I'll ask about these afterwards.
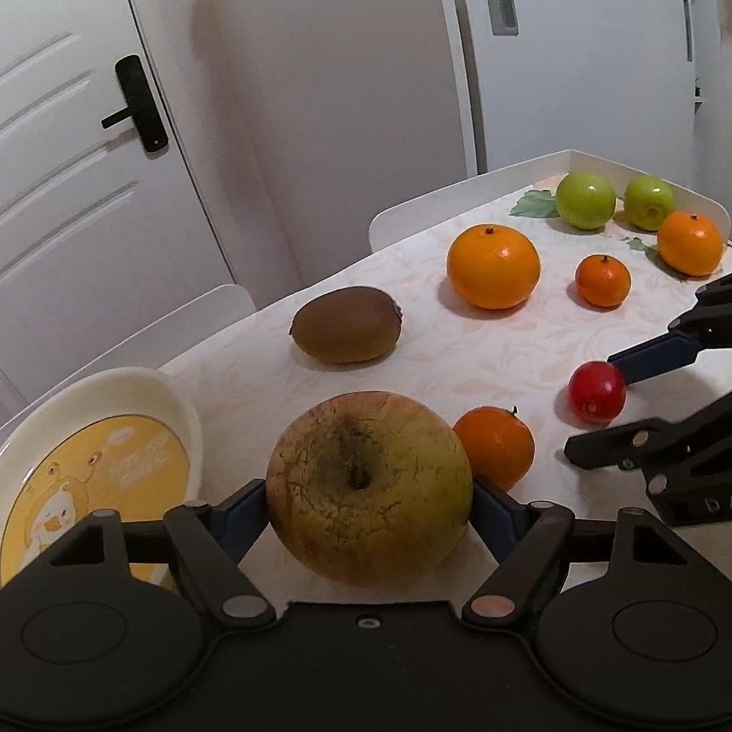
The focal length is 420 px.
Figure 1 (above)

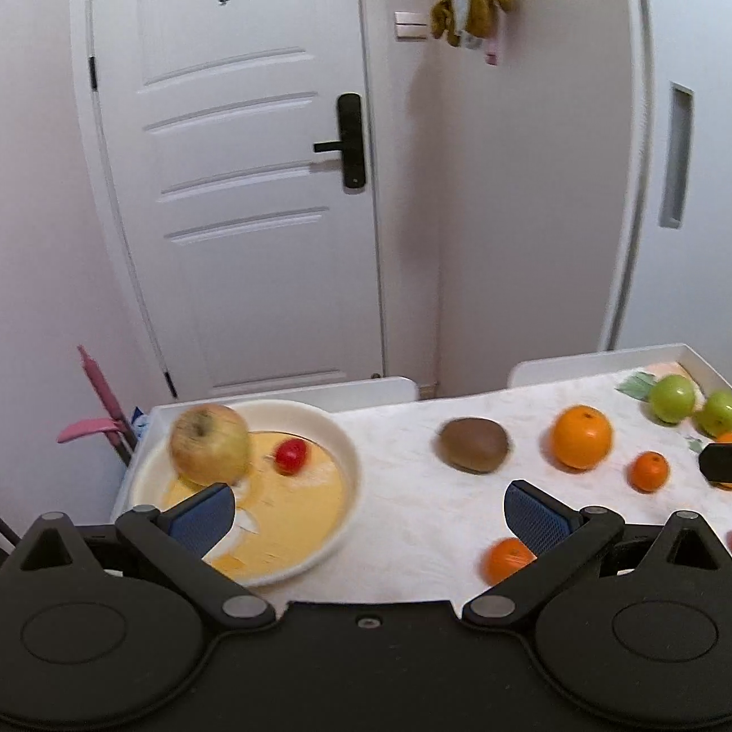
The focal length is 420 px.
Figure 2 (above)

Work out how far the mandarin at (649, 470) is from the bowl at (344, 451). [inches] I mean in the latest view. 10.9 in
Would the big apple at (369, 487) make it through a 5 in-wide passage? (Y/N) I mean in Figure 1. Y
